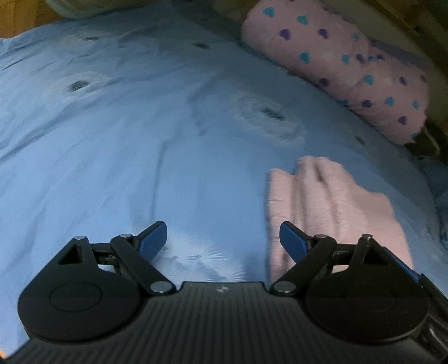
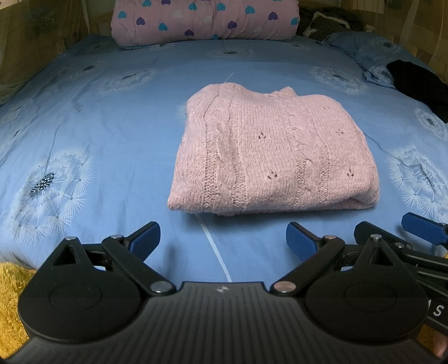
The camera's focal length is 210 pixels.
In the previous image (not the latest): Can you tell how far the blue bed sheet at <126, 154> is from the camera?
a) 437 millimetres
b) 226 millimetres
b

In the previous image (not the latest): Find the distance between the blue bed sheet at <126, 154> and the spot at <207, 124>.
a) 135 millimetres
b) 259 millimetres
a

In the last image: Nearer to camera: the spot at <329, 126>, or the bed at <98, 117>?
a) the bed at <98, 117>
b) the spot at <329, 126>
b

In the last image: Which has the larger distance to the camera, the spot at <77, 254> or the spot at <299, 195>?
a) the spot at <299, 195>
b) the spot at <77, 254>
a

